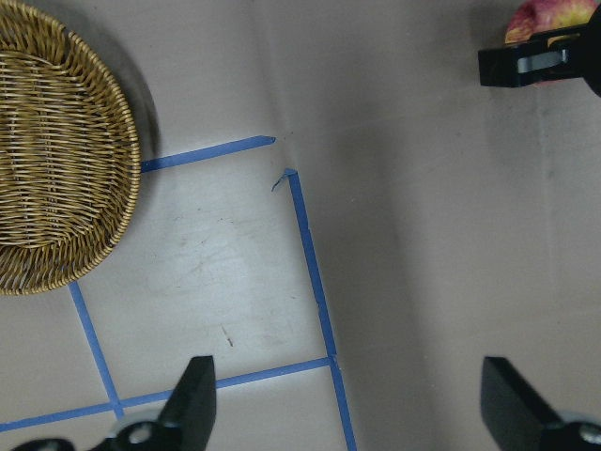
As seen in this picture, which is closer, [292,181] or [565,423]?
[565,423]

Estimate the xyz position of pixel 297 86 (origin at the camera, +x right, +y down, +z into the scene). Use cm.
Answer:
(-0.5, -12.6, 39.3)

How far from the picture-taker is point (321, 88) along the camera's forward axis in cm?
39.4

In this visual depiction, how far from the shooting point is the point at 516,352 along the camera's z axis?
0.457 meters

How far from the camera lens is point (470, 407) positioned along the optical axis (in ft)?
1.542

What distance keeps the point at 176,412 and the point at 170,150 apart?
323mm

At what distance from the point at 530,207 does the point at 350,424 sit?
29.1 cm

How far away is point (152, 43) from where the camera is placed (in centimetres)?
38.1

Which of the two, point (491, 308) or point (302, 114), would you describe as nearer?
point (302, 114)

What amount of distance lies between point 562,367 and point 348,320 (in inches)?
9.33

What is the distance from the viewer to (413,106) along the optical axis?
39.9 cm

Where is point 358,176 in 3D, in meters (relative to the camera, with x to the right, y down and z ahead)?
(0.052, -0.048, 0.411)

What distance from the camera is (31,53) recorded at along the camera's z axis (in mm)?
374

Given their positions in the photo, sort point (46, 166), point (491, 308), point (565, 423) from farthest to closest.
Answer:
point (491, 308) → point (46, 166) → point (565, 423)

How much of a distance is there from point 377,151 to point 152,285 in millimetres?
253

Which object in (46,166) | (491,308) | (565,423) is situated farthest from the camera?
(491,308)

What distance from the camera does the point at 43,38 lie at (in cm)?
35.6

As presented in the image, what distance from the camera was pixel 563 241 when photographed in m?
0.433

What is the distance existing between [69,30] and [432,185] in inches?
13.91

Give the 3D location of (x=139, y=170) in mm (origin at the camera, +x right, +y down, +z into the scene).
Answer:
(-138, -48, 369)

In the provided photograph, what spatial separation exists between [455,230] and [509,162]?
0.266 feet

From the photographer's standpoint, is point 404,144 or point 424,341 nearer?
point 404,144

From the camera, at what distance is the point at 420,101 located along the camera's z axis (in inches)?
15.69
